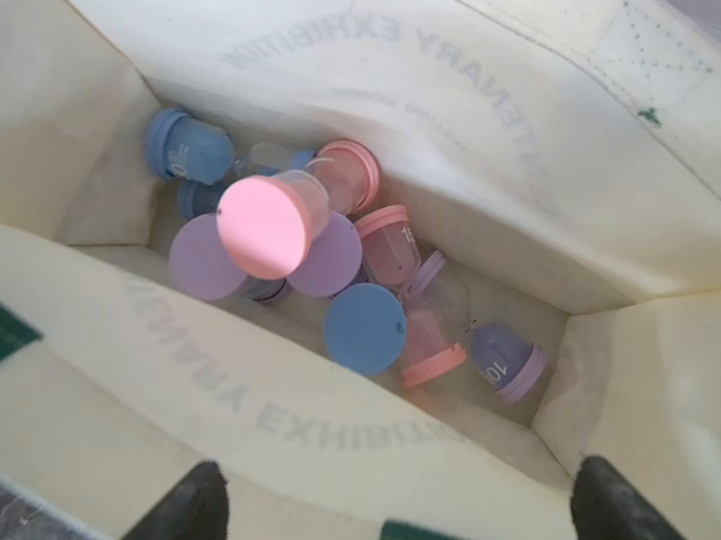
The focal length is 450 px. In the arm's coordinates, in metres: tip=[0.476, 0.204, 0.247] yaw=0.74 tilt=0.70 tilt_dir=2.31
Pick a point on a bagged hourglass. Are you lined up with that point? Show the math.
Bagged hourglass: at (263, 227)
Going straight down, the gripper lands at: (401, 422)
Error right in the image ≈ -0.059 m
Error up in the image ≈ 0.073 m
Image right, in the arm's axes = (cos(yaw), sin(yaw)) = (cos(0.74), sin(0.74)) = (0.738, 0.674)
Image up, in the arm's axes = (-sin(yaw), cos(yaw)) = (-0.674, 0.738)
Move = error right · image right + error up · image up = -0.059 · (0.738, 0.674) + 0.073 · (-0.674, 0.738) = (-0.093, 0.014) m
Target = tip + move = (0.476, 0.204) + (-0.093, 0.014) = (0.383, 0.218) m
Length of the move = √((-0.093)² + 0.014²) = 0.094 m
Lined up (within 0.02 m)? 0.094 ≥ 0.02, so no
